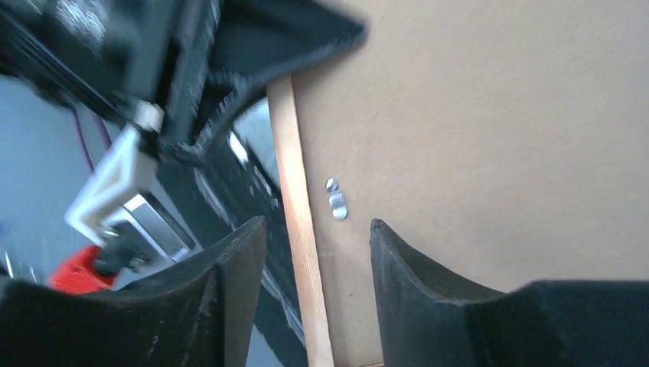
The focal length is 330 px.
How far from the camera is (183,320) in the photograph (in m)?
0.061

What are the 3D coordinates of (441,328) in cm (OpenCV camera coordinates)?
(1.7, 2.2, 4.9)

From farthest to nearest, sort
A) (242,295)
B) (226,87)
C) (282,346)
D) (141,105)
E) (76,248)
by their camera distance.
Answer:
(76,248) → (282,346) → (226,87) → (141,105) → (242,295)

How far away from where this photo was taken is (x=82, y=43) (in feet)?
0.456

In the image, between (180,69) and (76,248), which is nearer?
(180,69)

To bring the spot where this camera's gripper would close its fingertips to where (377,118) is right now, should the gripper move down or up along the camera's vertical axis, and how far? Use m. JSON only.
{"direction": "up", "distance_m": 0.054}

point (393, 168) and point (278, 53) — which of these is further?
point (393, 168)

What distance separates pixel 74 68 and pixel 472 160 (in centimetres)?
20.2

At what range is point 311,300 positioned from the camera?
0.183 meters

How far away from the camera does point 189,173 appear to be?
387 mm

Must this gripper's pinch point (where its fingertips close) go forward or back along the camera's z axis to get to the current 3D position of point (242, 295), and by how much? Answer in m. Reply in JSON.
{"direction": "back", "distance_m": 0.050}

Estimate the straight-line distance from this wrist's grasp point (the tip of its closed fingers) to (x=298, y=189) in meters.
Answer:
0.037

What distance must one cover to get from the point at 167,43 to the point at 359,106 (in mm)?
98

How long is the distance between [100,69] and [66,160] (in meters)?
0.409

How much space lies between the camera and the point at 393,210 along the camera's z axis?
0.625 feet

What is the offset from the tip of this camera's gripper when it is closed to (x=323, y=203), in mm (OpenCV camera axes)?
(2, -6, 38)

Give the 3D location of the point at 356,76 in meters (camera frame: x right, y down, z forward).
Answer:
(0.014, -0.059, 0.185)

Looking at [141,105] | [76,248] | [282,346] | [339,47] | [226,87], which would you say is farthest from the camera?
[76,248]

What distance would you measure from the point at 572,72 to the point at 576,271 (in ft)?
0.392

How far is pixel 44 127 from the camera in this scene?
1.516ft

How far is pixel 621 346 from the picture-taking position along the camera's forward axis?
30 millimetres

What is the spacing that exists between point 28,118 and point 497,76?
0.599 m

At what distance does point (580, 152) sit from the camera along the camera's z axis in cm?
19.7

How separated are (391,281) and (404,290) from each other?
12mm

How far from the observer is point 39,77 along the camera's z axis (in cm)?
14.6

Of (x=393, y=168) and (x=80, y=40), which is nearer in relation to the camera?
(x=80, y=40)

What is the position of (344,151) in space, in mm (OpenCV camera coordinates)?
(8, -17, 186)
